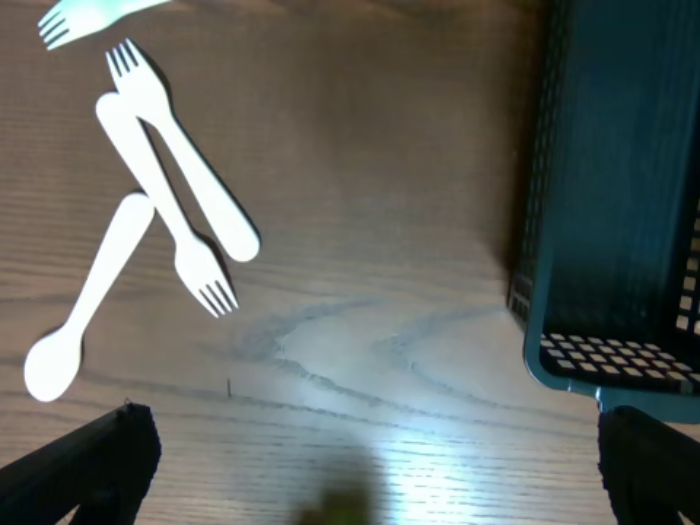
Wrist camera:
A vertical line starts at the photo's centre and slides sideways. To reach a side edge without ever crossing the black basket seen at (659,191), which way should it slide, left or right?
left
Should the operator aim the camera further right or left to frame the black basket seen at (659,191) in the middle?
right
